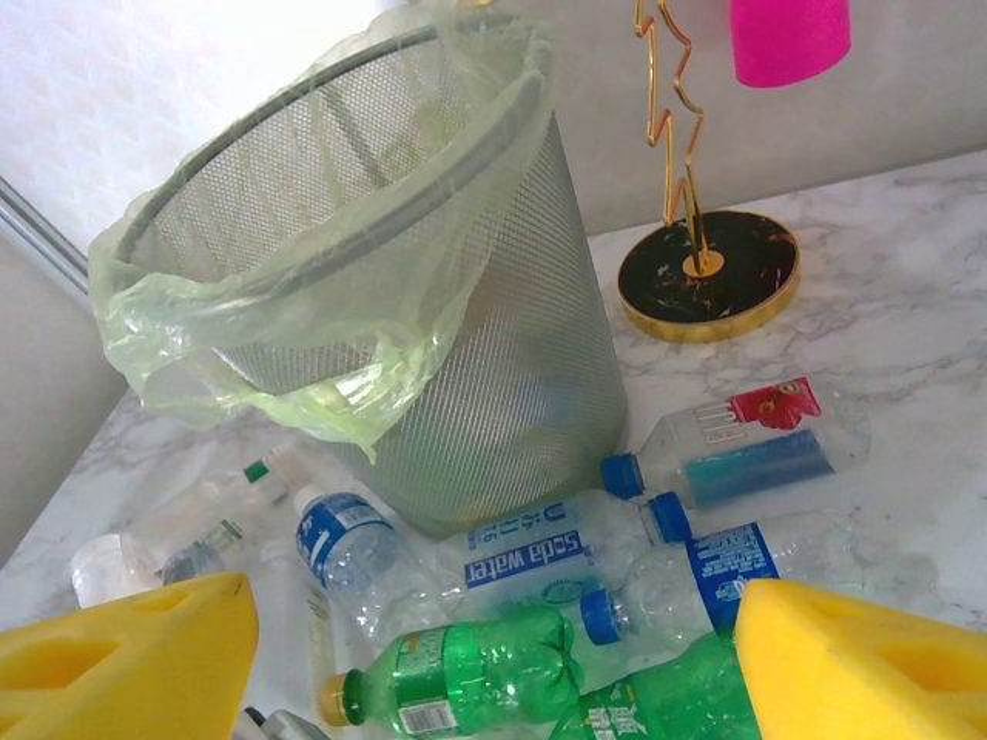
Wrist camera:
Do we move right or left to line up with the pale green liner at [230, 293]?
left
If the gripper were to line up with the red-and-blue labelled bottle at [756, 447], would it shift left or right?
right
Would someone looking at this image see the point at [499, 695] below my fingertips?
yes
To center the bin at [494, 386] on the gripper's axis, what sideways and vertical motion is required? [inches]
left: 0.1 inches and down: 2.7 inches
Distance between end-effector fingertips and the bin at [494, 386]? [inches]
9.1 inches
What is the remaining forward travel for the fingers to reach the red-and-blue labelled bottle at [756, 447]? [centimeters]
25.6 centimeters
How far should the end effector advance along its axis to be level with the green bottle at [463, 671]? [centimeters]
16.9 centimeters
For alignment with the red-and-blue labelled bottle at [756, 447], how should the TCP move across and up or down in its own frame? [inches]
right: 6.3 inches and down: 5.0 inches
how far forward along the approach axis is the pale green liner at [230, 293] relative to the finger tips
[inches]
6.0 inches
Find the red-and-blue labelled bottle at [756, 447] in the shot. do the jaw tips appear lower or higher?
lower
